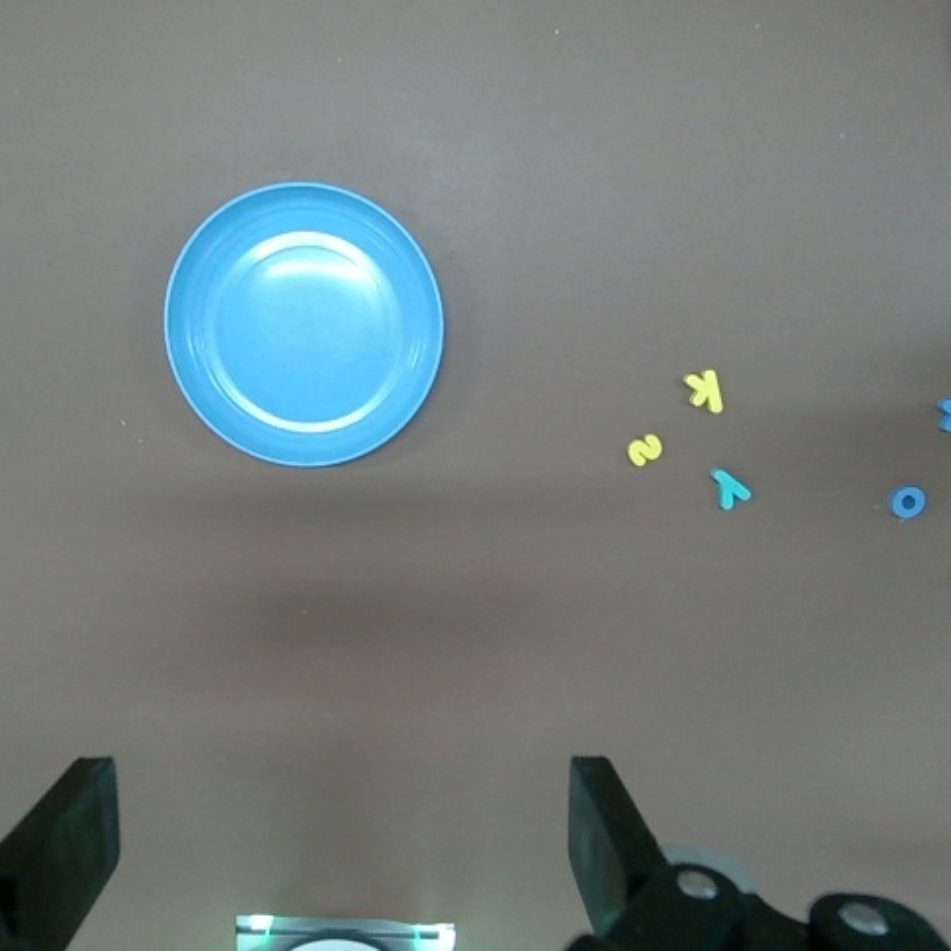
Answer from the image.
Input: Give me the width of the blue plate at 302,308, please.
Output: Best guess: 19.8 centimetres.
